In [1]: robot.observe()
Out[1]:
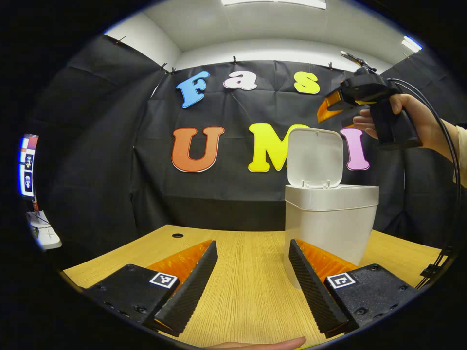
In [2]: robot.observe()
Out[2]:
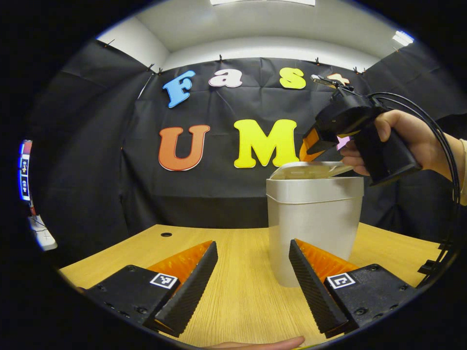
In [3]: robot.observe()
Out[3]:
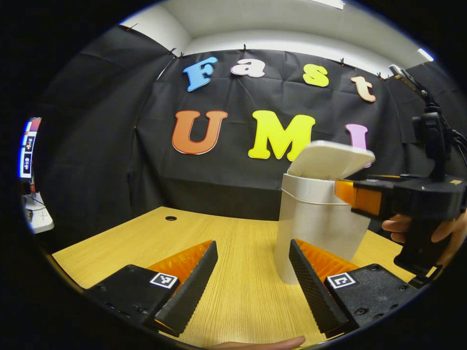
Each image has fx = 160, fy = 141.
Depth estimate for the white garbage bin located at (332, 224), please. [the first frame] 8.3 inches.
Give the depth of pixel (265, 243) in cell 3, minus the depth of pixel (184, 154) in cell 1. -12.8 inches.
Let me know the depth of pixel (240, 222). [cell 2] 28.3 inches.
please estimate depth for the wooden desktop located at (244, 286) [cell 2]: 10.0 inches.
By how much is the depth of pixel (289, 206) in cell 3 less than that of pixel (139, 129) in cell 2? 20.1 inches.
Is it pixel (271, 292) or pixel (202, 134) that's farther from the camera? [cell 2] Pixel (202, 134).
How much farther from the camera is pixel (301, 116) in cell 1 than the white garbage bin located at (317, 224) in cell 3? 21.1 inches.
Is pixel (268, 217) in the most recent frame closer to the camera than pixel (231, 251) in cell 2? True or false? False.
